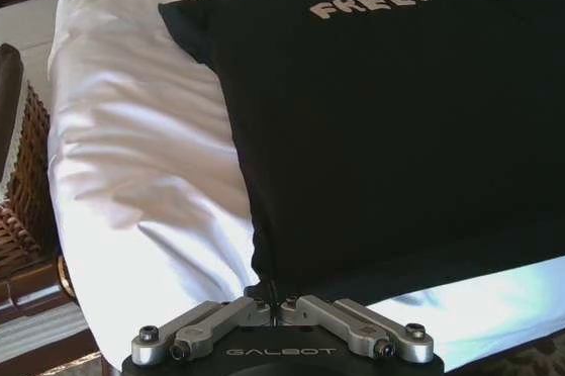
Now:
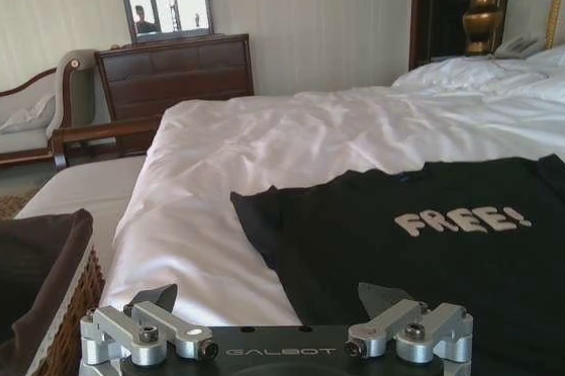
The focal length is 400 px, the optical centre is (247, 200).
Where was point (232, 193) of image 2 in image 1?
[159, 5]
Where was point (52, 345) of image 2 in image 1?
[16, 162]
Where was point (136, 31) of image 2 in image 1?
out of view
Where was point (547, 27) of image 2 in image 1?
out of view
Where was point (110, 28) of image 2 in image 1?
out of view
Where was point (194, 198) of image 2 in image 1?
[120, 21]
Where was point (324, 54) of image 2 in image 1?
out of view
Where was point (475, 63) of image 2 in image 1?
out of view
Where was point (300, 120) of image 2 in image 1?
out of view
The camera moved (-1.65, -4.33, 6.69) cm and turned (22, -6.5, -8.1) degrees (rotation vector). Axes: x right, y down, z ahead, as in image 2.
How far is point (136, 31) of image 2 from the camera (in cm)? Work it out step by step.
Same point in image 1: out of view, so can't triangulate
Depth by eye: about 326.3 cm
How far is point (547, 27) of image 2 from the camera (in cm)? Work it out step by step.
Same point in image 1: out of view, so can't triangulate
Depth by eye: about 220.4 cm
